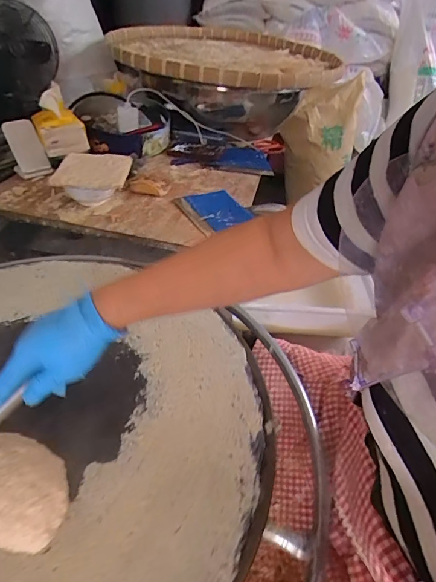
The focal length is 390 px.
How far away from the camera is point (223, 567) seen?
361 mm

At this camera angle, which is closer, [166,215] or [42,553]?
[42,553]

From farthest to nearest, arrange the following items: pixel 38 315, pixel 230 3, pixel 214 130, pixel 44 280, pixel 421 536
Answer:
pixel 230 3, pixel 214 130, pixel 44 280, pixel 38 315, pixel 421 536

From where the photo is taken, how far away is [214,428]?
0.47 metres

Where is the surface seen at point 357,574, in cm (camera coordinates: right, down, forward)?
(15.3, 30.9, 42.4)

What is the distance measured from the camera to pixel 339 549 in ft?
1.57

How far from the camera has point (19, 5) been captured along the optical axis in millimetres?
1057

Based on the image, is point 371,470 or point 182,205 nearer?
point 371,470

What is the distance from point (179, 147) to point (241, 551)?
982 mm

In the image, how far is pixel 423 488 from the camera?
265 millimetres

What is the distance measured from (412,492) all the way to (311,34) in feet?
5.73

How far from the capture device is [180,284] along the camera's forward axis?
1.348ft

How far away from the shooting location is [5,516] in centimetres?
35.1

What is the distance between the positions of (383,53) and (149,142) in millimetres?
1357

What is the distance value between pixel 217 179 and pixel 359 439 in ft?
2.37

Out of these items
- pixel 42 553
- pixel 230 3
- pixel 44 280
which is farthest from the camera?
pixel 230 3

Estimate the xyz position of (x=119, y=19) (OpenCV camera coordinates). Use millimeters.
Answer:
(-348, -961, 1375)

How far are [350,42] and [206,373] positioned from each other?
5.661 feet

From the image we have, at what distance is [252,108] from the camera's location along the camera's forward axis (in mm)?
1143

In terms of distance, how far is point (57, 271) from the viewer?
64.8cm

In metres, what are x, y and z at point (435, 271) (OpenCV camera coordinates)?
(0.134, -0.012, 0.240)

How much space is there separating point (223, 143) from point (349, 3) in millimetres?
1194

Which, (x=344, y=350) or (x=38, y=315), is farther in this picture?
(x=344, y=350)
